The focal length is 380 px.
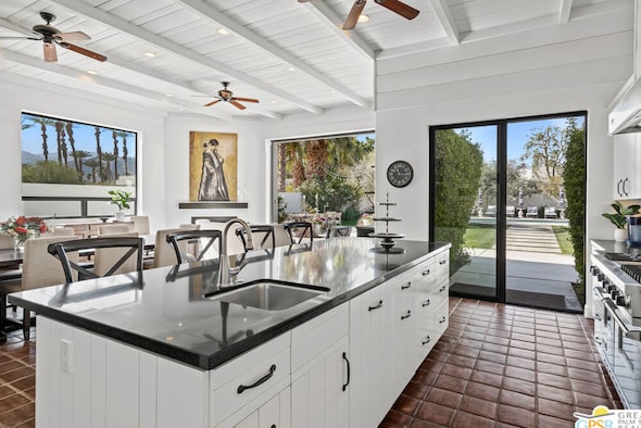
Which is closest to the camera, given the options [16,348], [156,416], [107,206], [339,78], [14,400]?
[156,416]

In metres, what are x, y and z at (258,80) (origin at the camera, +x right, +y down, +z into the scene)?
(-0.99, -2.11, 5.98)

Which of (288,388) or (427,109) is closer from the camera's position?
(288,388)

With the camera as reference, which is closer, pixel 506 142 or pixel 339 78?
pixel 506 142

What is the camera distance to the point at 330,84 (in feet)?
19.2

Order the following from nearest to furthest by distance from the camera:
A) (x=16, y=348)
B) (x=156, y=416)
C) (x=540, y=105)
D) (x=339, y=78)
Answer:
(x=156, y=416)
(x=16, y=348)
(x=540, y=105)
(x=339, y=78)

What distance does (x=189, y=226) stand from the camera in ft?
18.7

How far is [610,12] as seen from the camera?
3812mm

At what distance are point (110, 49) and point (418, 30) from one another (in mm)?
3836

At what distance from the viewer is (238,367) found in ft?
3.28

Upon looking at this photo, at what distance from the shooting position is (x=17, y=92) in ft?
18.7

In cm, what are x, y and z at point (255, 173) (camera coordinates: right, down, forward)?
(-142, -90, 832)

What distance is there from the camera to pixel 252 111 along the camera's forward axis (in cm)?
759

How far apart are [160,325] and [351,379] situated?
857 mm

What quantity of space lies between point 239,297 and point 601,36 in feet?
14.9

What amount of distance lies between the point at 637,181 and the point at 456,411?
7.88 feet

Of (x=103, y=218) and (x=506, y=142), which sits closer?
(x=506, y=142)

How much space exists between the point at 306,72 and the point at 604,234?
4.11 metres

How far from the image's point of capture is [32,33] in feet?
13.4

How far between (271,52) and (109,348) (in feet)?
13.7

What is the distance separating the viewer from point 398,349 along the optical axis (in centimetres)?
215

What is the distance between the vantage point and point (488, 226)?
4681 mm

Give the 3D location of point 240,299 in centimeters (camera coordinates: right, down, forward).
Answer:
(-37, 39, 173)
